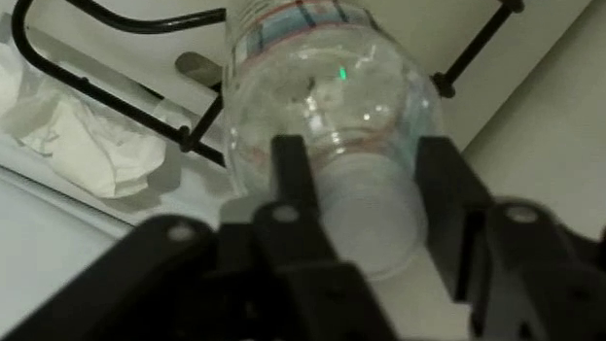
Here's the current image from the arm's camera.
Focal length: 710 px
Estimate how far the surface at (490,236) lies from the surface at (89,161) in the physical scene. (in inches) No need to be exact. Answer: Around 13 inches
The surface at (164,172) — depth (inches)? No need to be exact. Answer: Around 18 inches
Next: the surface at (134,199) or the surface at (295,64), which is closer to the camera? Answer: The surface at (295,64)
The surface at (570,67): how much farther than the surface at (553,337) (inches)? No need to be exact. Answer: Around 13 inches
what is distance of the surface at (89,161) to the camera
(in inches) No need to be exact. Answer: Around 17 inches
